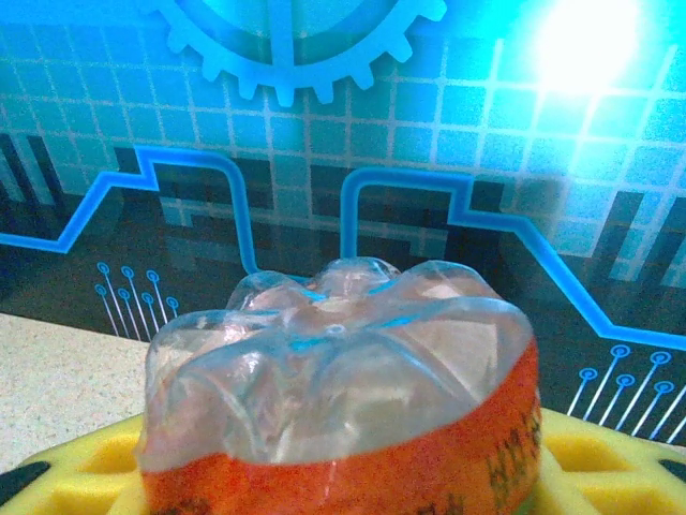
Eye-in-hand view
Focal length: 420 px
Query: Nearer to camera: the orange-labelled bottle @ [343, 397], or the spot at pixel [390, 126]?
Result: the orange-labelled bottle @ [343, 397]
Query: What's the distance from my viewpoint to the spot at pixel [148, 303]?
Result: 55.5cm
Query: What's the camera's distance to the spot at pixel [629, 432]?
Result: 47.9cm
